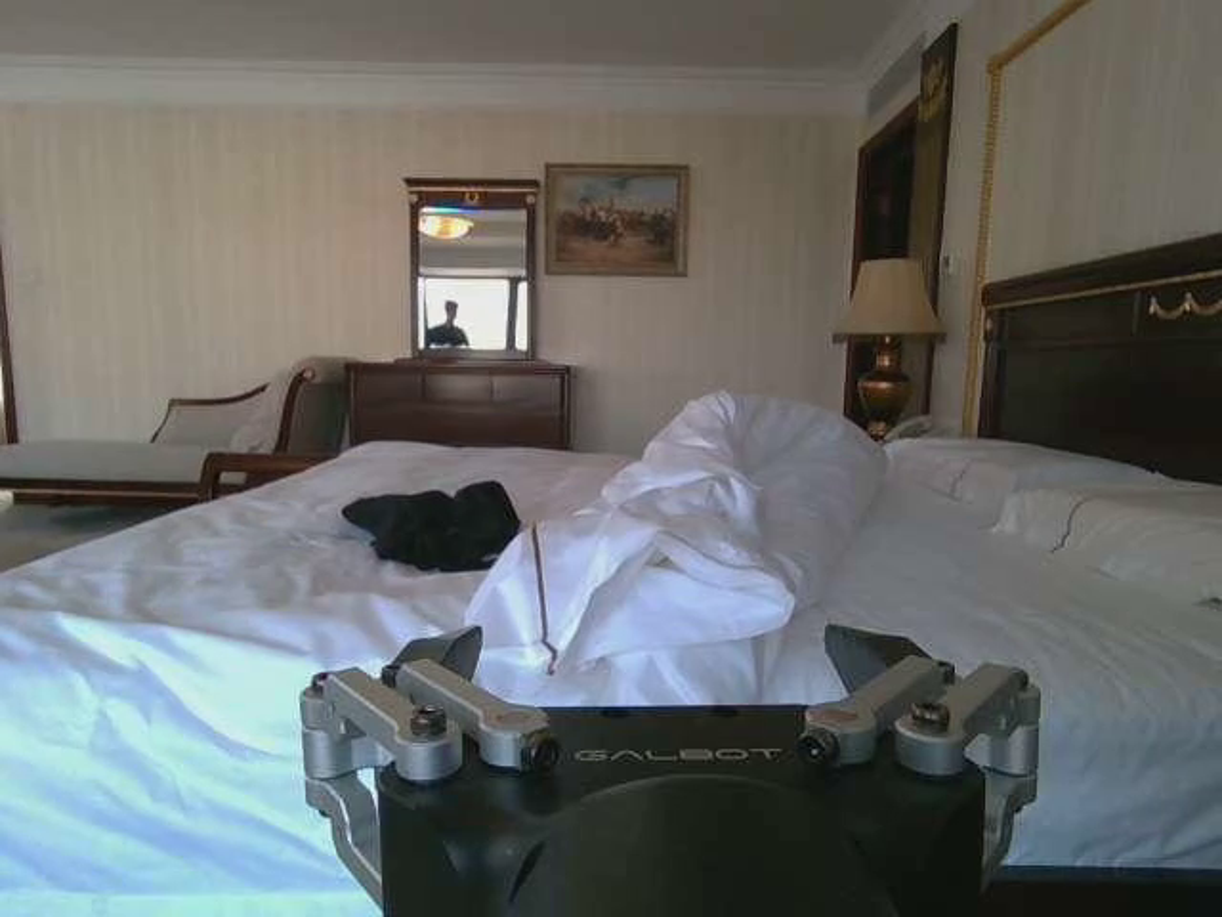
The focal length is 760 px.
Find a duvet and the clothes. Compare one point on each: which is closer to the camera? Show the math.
Duvet: at (707, 518), depth ≈ 74.3 cm
Clothes: at (436, 526), depth ≈ 114.0 cm
Comparison: 74.3 < 114.0
Closer to the camera: duvet
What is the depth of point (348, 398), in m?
3.964
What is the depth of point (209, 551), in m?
1.059
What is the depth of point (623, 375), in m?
4.348
